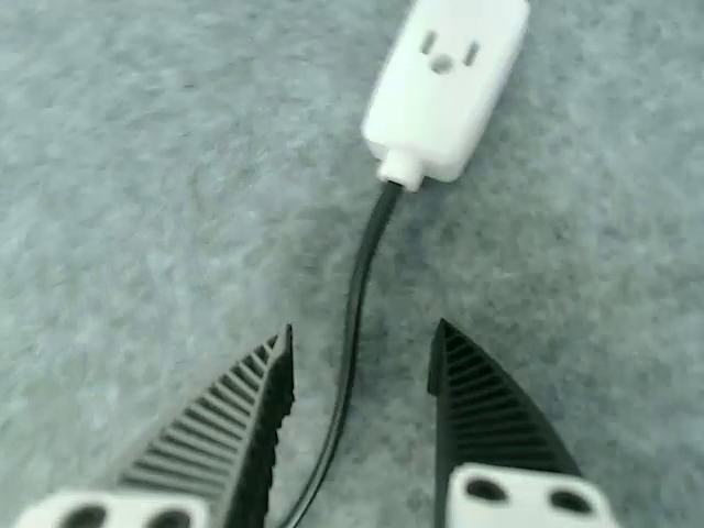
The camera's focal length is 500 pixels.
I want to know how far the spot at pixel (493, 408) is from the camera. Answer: ~3.7 inches
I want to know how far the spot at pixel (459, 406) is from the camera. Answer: ~3.8 inches
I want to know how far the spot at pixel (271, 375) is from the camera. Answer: ~4.1 inches
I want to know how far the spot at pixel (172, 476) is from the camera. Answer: ~3.1 inches
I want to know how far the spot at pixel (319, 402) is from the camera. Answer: ~6.2 inches
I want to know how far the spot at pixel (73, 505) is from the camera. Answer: ~2.7 inches
